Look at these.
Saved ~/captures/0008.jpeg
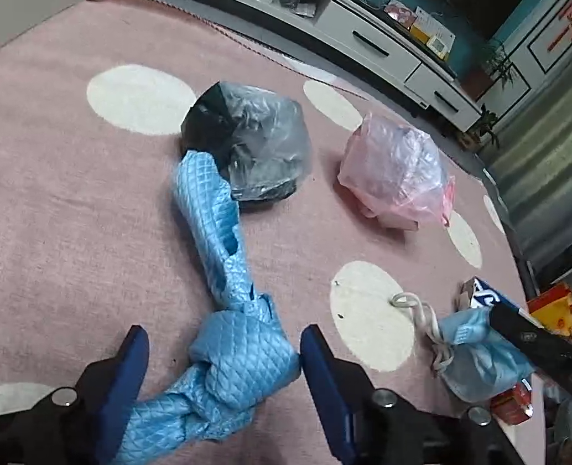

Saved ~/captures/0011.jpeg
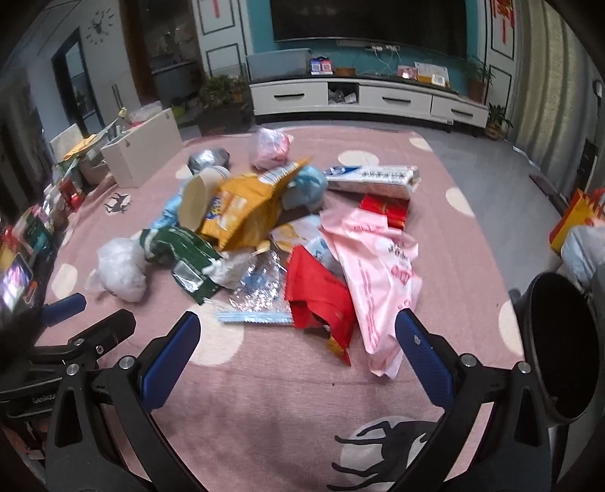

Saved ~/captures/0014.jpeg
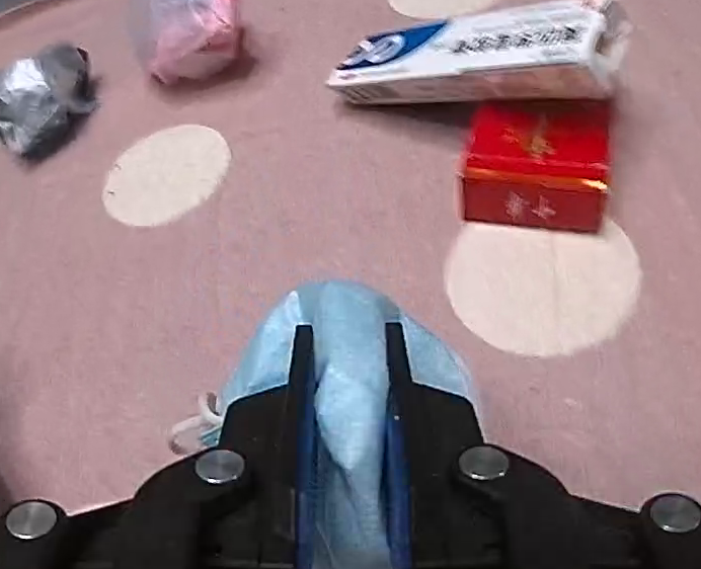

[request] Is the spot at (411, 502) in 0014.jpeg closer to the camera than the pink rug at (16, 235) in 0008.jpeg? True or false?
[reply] true
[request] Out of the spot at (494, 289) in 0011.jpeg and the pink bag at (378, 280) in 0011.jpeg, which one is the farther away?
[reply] spot at (494, 289) in 0011.jpeg
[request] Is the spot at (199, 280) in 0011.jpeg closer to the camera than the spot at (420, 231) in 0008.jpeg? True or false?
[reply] true
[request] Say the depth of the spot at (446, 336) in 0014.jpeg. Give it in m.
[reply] 0.218
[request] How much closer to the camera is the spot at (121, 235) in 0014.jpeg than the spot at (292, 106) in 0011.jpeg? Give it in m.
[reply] 1.301
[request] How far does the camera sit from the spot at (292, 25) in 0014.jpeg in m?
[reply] 0.351
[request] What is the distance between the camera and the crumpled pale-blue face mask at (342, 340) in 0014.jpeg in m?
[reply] 0.109
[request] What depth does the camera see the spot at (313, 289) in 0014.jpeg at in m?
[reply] 0.132
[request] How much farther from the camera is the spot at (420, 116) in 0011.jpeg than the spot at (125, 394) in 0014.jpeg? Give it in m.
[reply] 1.243
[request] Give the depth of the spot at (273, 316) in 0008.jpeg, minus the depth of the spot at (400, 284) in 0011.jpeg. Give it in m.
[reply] -0.029
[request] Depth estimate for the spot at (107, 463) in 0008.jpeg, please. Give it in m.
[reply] 0.057
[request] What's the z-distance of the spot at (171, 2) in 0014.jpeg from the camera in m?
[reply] 0.299
